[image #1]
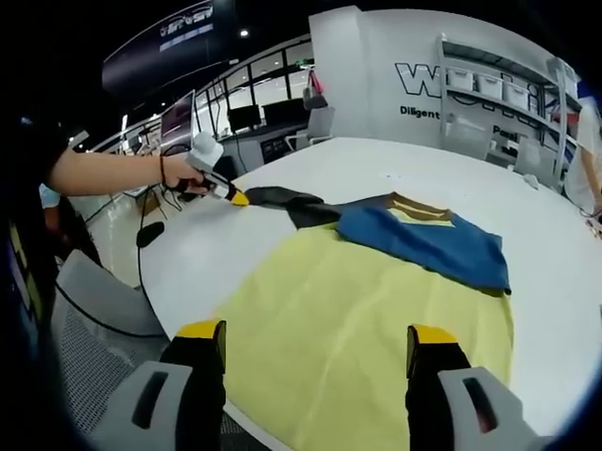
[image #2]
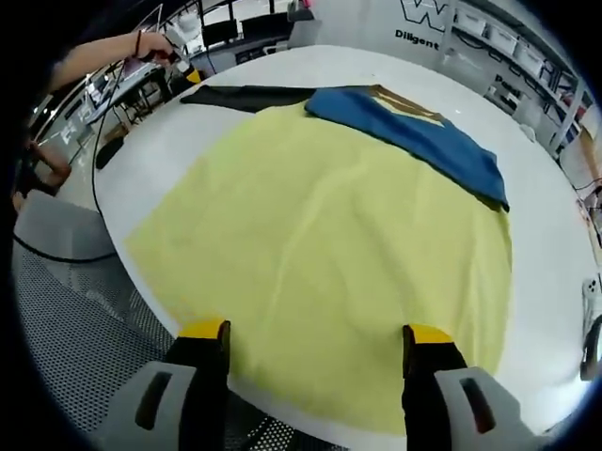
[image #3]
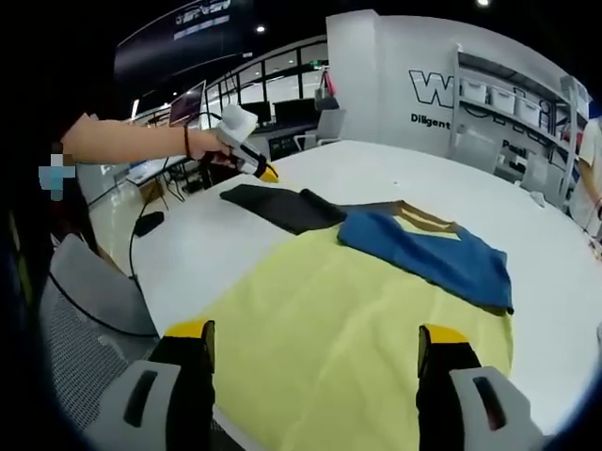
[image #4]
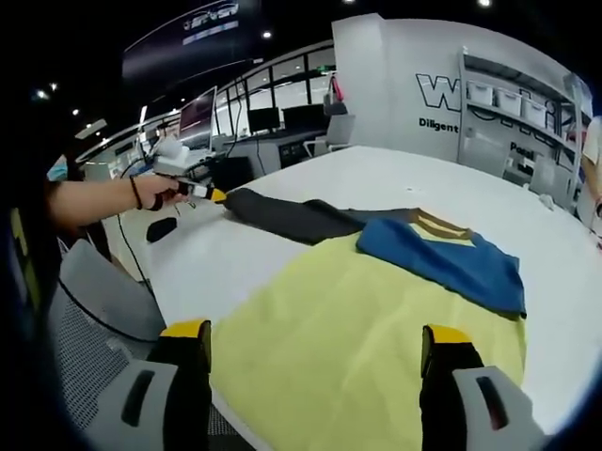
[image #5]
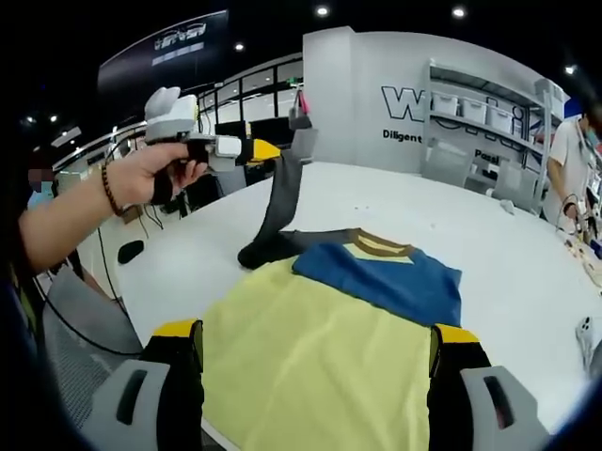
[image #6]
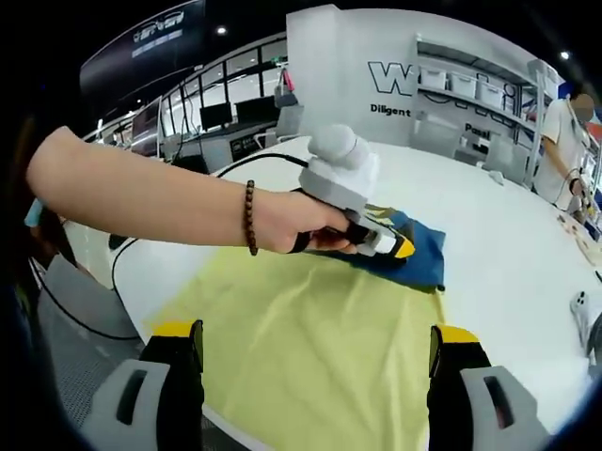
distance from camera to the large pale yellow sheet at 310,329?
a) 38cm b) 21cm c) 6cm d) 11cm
b
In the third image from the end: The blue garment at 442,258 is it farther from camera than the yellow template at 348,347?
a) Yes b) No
a
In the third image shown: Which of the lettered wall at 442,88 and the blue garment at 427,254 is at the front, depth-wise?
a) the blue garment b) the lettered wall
a
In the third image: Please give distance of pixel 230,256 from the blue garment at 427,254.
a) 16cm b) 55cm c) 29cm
c
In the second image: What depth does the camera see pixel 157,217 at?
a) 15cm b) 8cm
a
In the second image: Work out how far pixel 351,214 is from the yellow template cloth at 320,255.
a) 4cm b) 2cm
a
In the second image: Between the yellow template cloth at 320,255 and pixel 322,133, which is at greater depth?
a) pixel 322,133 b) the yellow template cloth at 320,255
a
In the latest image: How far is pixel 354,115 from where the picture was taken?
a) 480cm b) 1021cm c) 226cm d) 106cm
c
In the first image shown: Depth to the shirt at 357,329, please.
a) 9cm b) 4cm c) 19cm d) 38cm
c
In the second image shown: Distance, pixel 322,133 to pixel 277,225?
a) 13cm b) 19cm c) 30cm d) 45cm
a
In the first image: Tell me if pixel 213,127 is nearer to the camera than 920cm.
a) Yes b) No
a
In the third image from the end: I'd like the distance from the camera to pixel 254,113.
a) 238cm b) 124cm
a
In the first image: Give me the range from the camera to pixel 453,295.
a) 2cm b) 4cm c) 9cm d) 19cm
d
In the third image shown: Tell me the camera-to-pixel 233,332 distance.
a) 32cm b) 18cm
b
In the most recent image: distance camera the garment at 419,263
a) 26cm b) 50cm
a
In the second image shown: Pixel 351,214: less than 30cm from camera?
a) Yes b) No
a
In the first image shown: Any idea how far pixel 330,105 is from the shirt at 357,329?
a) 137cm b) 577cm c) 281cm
c
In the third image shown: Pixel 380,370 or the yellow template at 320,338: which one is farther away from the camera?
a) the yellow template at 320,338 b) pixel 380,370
a
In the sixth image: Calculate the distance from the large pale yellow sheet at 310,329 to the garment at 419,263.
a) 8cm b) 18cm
b
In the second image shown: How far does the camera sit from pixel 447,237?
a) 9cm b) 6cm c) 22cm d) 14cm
d
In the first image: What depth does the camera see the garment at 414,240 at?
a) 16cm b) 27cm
b
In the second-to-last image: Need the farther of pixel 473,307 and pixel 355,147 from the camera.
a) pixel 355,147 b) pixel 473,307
a
